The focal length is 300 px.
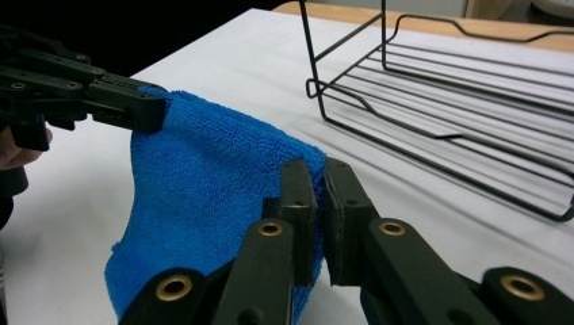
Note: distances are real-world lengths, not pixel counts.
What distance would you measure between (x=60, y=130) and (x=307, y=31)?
0.396 m

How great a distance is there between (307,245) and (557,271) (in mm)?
169

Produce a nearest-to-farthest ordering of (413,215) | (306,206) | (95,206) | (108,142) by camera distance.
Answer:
(306,206) < (413,215) < (95,206) < (108,142)

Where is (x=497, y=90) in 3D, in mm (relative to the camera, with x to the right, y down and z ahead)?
(196, -67, 270)

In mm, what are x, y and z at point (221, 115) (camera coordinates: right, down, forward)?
(-35, -25, 159)

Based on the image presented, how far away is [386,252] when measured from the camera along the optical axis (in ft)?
0.198

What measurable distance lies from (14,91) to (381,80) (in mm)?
304

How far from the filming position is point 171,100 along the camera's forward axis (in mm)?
178

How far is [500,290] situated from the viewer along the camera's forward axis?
0.052 m

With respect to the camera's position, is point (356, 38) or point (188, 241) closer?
point (188, 241)

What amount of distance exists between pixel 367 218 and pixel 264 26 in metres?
0.517

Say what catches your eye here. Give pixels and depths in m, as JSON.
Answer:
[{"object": "blue cloth", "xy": [202, 183], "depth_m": 0.164}]

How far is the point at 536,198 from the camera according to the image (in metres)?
0.191

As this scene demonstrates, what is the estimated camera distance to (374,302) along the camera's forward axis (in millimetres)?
68

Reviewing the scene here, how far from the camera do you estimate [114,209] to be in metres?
0.279

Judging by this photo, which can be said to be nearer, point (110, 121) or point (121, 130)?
point (110, 121)

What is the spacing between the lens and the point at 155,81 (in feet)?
1.519

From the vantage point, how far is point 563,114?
23.3cm
